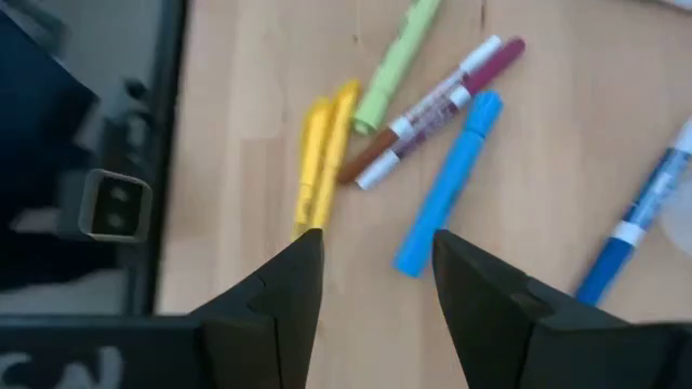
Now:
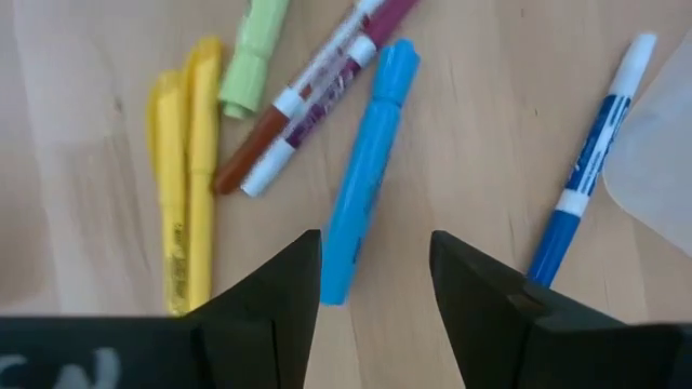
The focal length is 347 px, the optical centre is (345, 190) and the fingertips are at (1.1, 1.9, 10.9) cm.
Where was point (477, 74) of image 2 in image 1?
[550, 121]
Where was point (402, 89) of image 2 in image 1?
[487, 124]
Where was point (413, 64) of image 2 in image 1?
[498, 107]
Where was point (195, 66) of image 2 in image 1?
[339, 99]
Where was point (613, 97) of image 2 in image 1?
[672, 150]
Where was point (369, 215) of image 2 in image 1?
[448, 214]
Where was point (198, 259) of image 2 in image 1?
[316, 226]
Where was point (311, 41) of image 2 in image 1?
[423, 87]
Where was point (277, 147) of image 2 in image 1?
[387, 156]
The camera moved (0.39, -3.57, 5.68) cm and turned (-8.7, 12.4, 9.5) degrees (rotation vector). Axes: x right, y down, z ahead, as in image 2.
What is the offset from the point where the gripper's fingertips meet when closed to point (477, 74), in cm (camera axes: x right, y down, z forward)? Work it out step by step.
Match in image 1: (550, 121)
Lens distortion: small
Without the rotation = (550, 121) rotated by (8.7, -12.4, -9.5) degrees = (449, 47)
Disparity in x = 449 - 477 = -28 px
Pixels from centre = 449 - 345 = 104 px
Depth = (focal length * move right - pixels from centre * move ahead) / disparity = (347 * 0.39 - 104 * 5.68) / (-28) = (135.33 - 590.72) / (-28) = -455.39 / (-28) = 16.3 cm
Right of the camera = (x - centre x) * depth / focal length = (477 - 345) * 16.3 / 347 = 6.2 cm
Down from the camera = (y - centre y) * depth / focal length = (74 - 190) * 16.3 / 347 = -5.4 cm
Offset = (right, down, depth) - fingertips = (6.2, -5.4, 16.3) - (1.1, 1.9, 10.9) = (5.1, -7.3, 5.4) cm
Is that point where the fingertips would close? no
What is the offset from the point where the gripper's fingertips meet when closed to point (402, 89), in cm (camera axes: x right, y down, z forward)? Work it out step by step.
Match in image 1: (487, 124)
Lens distortion: small
Without the rotation = (487, 124) rotated by (8.7, -12.4, -9.5) degrees = (393, 57)
Disparity in y = 57 - 89 = -32 px
Pixels from centre = 57 - 190 = -133 px
Depth = (focal length * move down - pixels from centre * move ahead) / disparity = (347 * (-3.57) - (-133) * 5.68) / (-32) = (-1238.79 - (-755.44)) / (-32) = -483.35 / (-32) = 15.1 cm
Right of the camera = (x - centre x) * depth / focal length = (402 - 345) * 15.1 / 347 = 2.5 cm
Down from the camera = (y - centre y) * depth / focal length = (89 - 190) * 15.1 / 347 = -4.4 cm
Offset = (right, down, depth) - fingertips = (2.5, -4.4, 15.1) - (1.1, 1.9, 10.9) = (1.4, -6.3, 4.2) cm
Is that point where the fingertips would close? no
